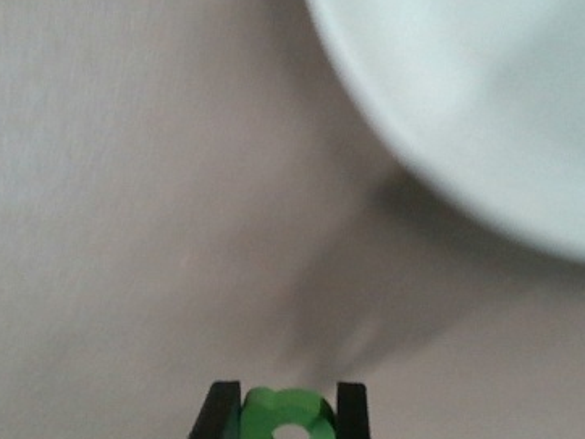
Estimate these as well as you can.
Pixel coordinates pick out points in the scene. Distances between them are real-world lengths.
Input: How far are point (152, 13) and point (131, 301) from each other? Roughly is fine.
Output: approx. 8 cm
Input: Now find how far the beige plate near (505, 113) is from point (369, 394). Roughly is fine. Don't guess: give N/A if it isn't shown.
Output: approx. 10 cm
